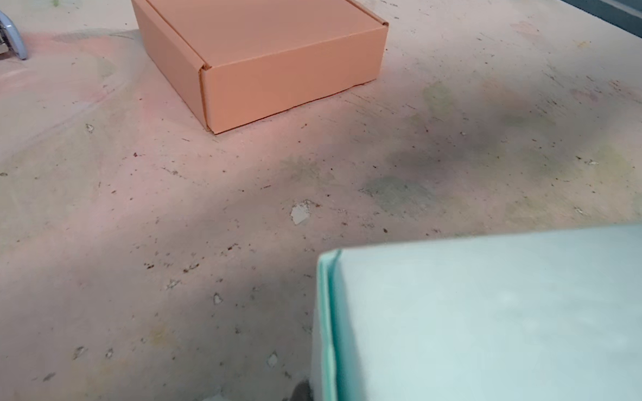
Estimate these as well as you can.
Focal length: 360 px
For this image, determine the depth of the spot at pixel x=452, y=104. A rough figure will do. 29 cm
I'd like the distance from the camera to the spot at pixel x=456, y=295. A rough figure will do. 6 cm
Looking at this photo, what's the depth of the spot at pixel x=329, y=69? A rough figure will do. 26 cm
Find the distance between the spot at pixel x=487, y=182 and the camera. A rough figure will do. 24 cm
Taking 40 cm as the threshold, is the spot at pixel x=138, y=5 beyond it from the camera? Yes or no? no
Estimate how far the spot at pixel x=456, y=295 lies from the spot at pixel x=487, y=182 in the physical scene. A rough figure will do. 20 cm
